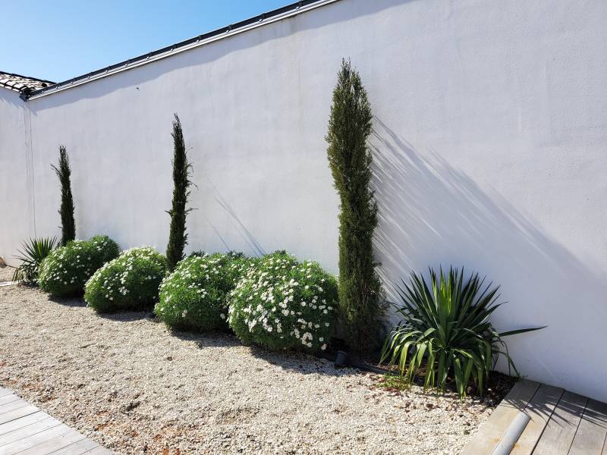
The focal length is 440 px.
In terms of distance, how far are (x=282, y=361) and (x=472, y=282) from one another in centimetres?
199

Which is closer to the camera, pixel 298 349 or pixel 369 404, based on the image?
pixel 369 404

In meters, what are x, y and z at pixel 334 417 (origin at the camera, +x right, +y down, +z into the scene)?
(0.23, 1.39, 3.24)

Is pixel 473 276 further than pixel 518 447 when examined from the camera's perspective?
Yes

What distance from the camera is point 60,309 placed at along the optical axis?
21.9ft

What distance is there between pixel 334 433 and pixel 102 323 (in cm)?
410

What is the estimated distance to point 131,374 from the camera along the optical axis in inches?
162

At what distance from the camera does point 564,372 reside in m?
3.67

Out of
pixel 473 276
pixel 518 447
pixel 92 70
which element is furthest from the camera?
pixel 92 70

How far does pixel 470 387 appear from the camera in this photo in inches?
146

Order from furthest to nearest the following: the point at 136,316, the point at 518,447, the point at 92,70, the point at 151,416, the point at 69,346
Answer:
the point at 92,70, the point at 136,316, the point at 69,346, the point at 151,416, the point at 518,447

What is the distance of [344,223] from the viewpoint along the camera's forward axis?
4570mm

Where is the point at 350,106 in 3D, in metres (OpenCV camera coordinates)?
(0.48, -1.24, 4.53)

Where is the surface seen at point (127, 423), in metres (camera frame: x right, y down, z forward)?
(-1.28, 1.43, 3.22)

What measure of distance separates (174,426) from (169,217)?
4492mm

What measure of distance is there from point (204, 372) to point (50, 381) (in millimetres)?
1361

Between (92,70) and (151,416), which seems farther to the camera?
(92,70)

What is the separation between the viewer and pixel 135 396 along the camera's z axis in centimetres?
363

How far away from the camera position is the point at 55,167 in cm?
907

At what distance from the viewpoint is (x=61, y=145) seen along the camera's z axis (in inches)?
358

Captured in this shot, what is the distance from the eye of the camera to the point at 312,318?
4445 millimetres

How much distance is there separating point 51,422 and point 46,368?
1.24m

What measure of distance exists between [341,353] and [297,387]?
748 mm
